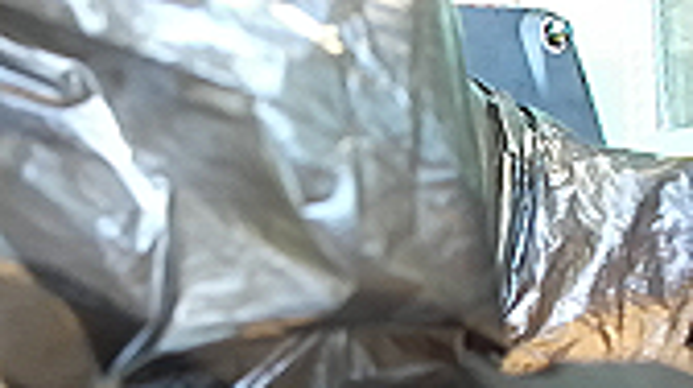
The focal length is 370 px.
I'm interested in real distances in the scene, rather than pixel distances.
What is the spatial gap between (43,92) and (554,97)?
0.62 meters

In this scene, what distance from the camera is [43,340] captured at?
9.1cm

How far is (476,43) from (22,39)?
1.772ft

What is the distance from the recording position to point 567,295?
12.5cm

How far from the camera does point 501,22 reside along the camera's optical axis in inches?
21.51

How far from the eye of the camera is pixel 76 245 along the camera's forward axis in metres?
0.09

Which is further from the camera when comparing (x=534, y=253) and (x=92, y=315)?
(x=534, y=253)

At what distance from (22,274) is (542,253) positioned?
0.14 m

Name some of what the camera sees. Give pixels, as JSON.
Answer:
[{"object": "trash bag", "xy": [257, 196]}]

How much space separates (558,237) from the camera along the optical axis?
4.99 inches

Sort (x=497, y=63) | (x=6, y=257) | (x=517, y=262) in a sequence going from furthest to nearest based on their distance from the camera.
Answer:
(x=497, y=63) → (x=517, y=262) → (x=6, y=257)

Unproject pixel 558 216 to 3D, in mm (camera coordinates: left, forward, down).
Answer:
(-73, 128, 8)

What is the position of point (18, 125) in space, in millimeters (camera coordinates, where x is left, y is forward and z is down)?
(75, 86, -16)

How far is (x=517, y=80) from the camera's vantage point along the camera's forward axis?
0.54 meters

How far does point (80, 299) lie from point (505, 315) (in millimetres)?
118

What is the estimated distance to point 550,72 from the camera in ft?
1.84

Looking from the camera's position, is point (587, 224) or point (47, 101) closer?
point (47, 101)

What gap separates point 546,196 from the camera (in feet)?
0.43
